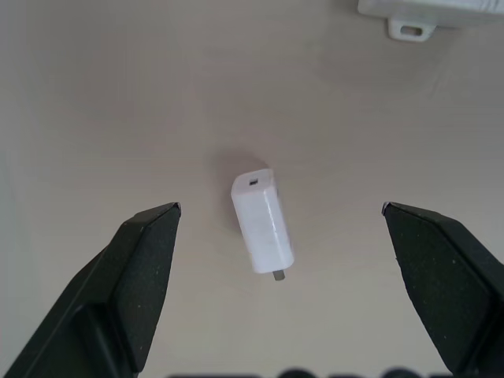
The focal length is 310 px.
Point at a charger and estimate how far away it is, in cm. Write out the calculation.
Position in the image: (263, 220)
Edges: (242, 231), (284, 221)
Apparent size = √((284 − 242)² + (231 − 221)²) = 43 px
Real size ≈ 2.2 cm
Distance = focal length × real size ÷ apparent size = 310 × 2.2 ÷ 43 = 15.9 cm
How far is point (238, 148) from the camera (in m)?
0.171
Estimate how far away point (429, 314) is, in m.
0.078
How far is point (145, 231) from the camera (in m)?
0.075
